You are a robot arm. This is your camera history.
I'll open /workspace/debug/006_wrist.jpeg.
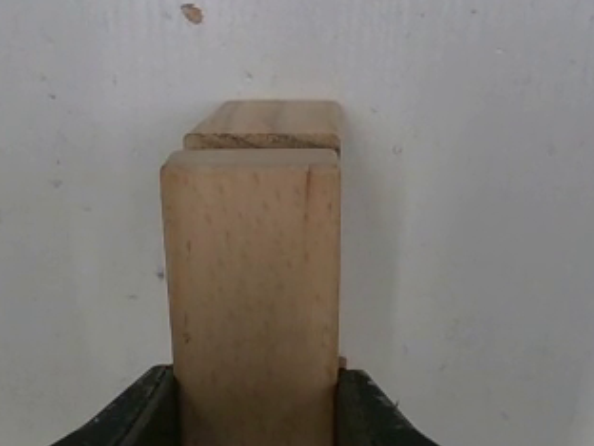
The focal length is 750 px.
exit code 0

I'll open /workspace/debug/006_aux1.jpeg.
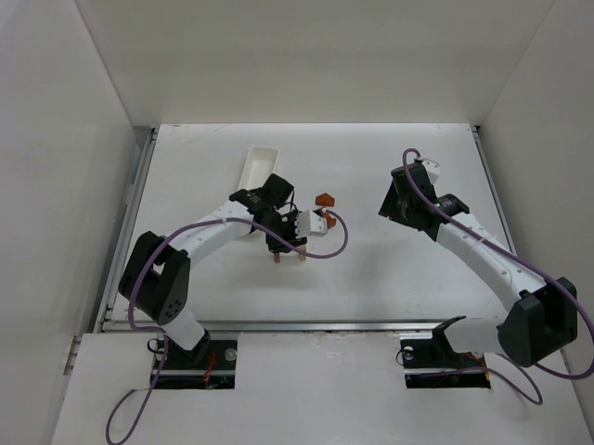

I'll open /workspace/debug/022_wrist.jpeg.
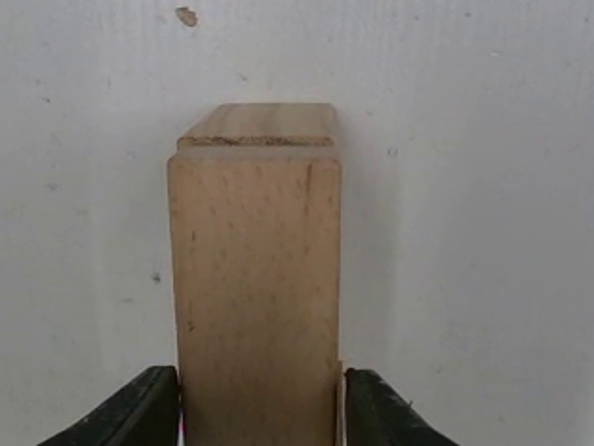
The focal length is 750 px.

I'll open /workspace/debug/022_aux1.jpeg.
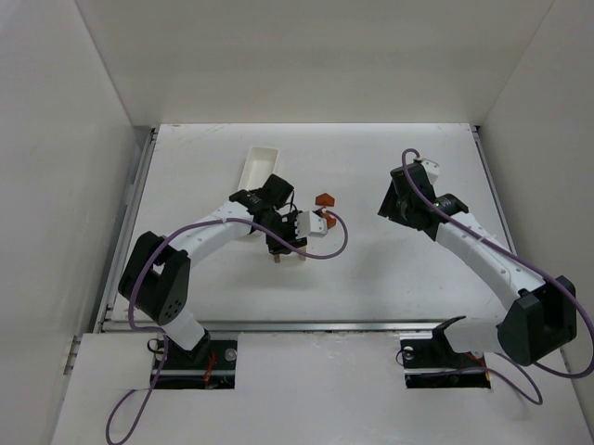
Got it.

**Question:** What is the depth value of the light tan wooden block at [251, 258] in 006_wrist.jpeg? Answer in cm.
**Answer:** Approx. 12.8 centimeters

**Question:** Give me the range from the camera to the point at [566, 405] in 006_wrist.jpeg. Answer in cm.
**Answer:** Approx. 21.6 centimeters

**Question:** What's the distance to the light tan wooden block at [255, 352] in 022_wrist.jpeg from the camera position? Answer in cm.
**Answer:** Approx. 13.6 centimeters

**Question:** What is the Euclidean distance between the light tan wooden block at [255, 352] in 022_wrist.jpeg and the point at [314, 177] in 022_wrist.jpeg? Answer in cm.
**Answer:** Approx. 3.4 centimeters

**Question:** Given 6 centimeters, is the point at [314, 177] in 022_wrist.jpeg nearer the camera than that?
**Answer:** No

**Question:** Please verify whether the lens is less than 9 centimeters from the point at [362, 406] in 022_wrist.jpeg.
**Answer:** No

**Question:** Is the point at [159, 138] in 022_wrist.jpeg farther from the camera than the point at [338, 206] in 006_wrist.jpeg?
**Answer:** Yes

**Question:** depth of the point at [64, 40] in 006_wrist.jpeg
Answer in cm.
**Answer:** Approx. 19.6 centimeters

